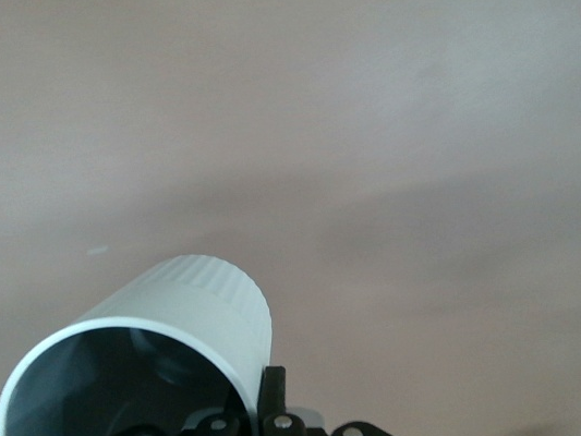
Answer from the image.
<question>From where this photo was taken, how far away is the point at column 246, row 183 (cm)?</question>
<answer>36.7 centimetres</answer>
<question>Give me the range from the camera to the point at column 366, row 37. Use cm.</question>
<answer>33.7 centimetres</answer>
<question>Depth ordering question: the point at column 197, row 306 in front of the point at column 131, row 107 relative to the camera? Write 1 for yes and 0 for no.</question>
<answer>1</answer>
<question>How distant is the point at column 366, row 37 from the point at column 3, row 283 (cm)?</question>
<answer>39.9 centimetres</answer>
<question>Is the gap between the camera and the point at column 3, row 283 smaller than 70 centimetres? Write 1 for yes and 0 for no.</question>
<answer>1</answer>
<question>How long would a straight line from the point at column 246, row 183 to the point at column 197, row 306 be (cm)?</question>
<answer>22.9 centimetres</answer>
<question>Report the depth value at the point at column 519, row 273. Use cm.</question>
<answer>36.3 centimetres</answer>
